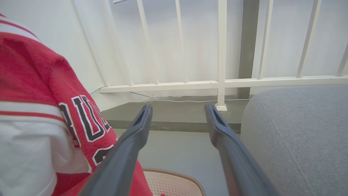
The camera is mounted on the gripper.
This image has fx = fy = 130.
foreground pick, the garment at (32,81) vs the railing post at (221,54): the garment
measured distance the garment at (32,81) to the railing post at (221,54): 712 mm
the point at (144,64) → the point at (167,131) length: 574 mm
